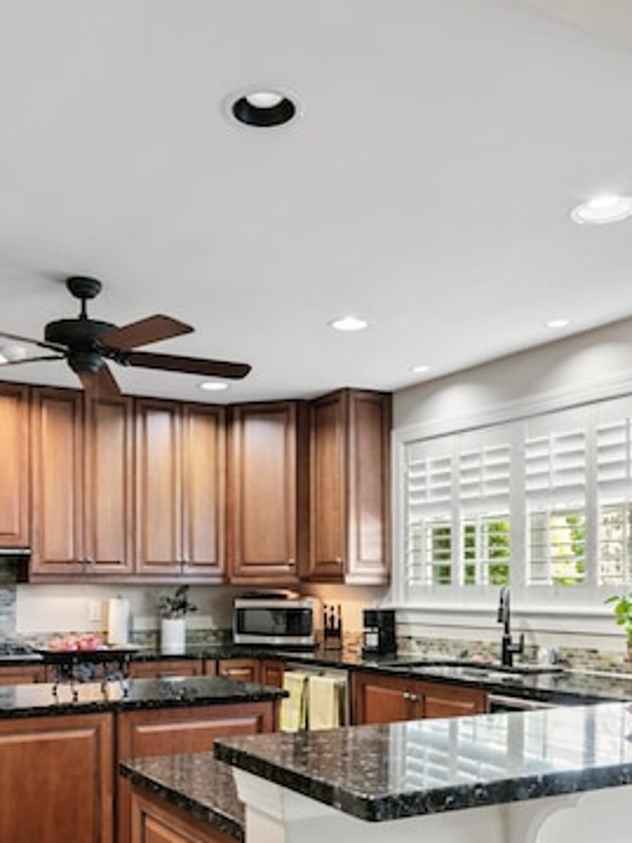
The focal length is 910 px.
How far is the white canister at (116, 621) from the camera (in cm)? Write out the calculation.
Opposite edges: (118, 596), (118, 645)
Actual size ≈ 30.7 cm
Size in pixels = 645 − 596 = 49 px
Depth = focal length × actual size / size in pixels = 910 × 30.7 / 49 = 570.1 cm
